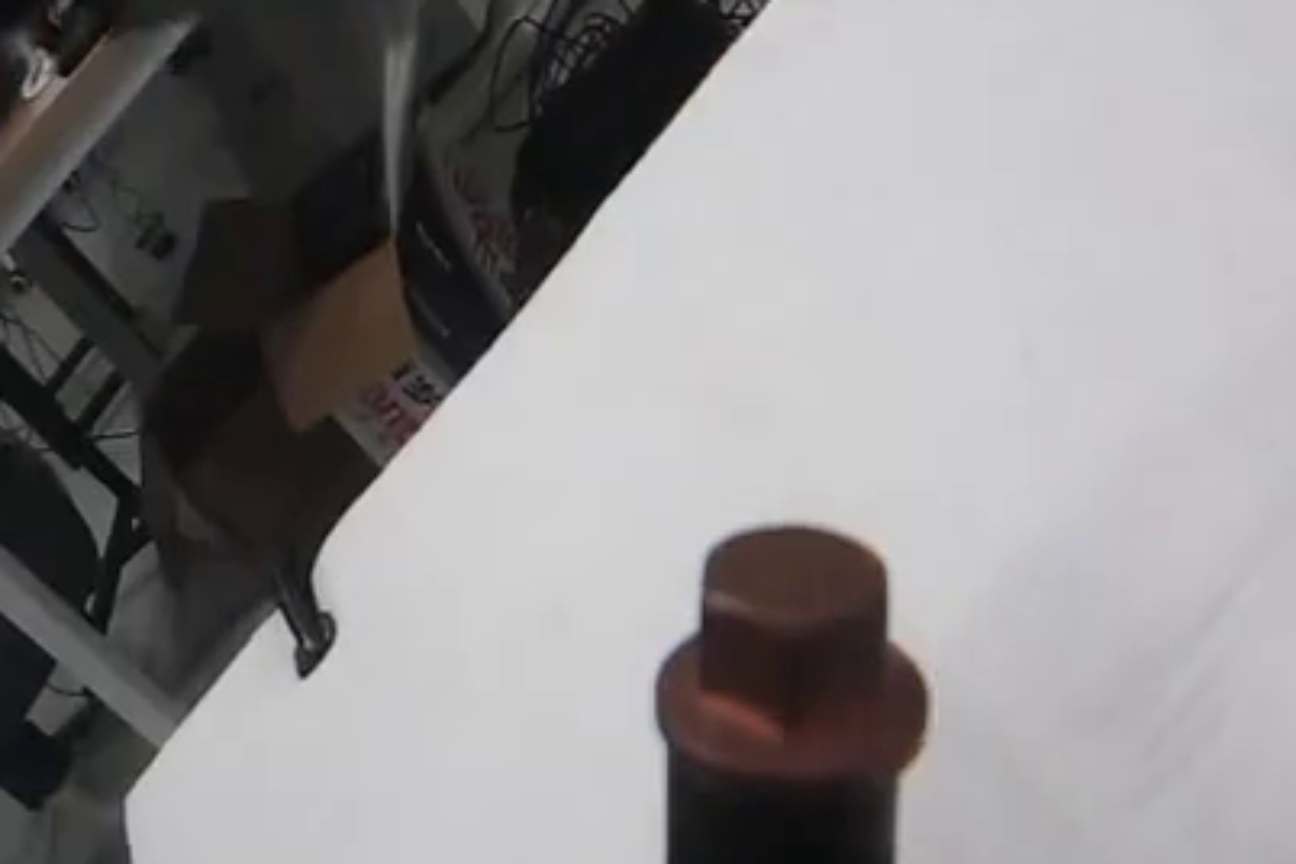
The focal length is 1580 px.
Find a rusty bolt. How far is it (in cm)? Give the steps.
Position in the image: (794, 685)
Endpoints: (793, 527), (793, 781)
Span in the image = 781 - 527 = 254 px
Actual span ~ 1.5 cm
Depth = focal length * actual span / span in the image = 1580 * 1.5 / 254 = 9.3 cm
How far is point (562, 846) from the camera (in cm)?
46.9
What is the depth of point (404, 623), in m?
0.591
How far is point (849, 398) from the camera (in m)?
0.509
